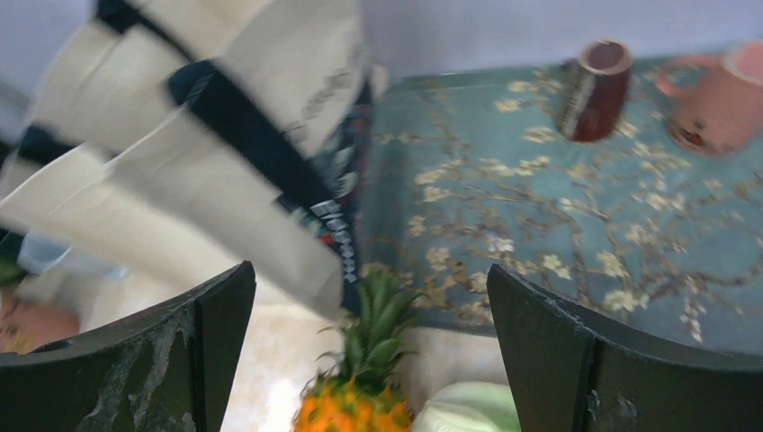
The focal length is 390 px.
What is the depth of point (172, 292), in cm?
48.7
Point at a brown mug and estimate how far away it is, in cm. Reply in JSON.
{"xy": [594, 85], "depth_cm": 35.2}
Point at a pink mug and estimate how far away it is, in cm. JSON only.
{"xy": [721, 94], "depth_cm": 32.1}
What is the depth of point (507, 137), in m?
0.438
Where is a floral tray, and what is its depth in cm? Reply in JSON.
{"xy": [576, 217], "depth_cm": 38.2}
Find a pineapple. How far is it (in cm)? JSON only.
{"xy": [355, 396], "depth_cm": 29.5}
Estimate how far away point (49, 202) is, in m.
0.268
